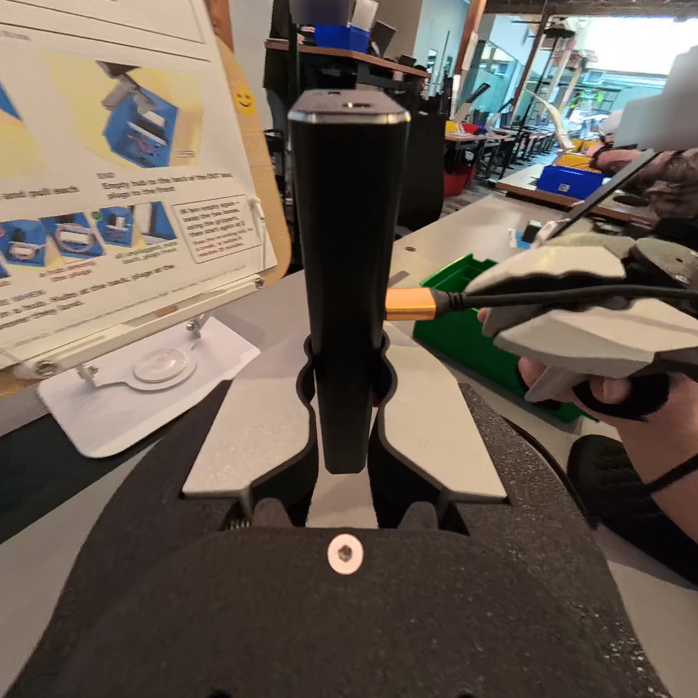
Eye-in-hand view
**i need the depth for the spot at (160, 460)**
around 68 mm

**I'd like to know which is nearer the camera: the spot at (365, 441) or the spot at (284, 424).**
the spot at (284, 424)

**Ranking the spot at (239, 205) and the spot at (227, 418) by distance from the camera, which comes out farther?**
the spot at (239, 205)

**Pick the nearer of the spot at (604, 219) and the spot at (1, 84).**
the spot at (1, 84)

**Let me check the distance from the spot at (160, 460) to the spot at (227, 418).**
around 17 mm

**dist the spot at (604, 219) to the spot at (239, 205)?**
around 1856 mm

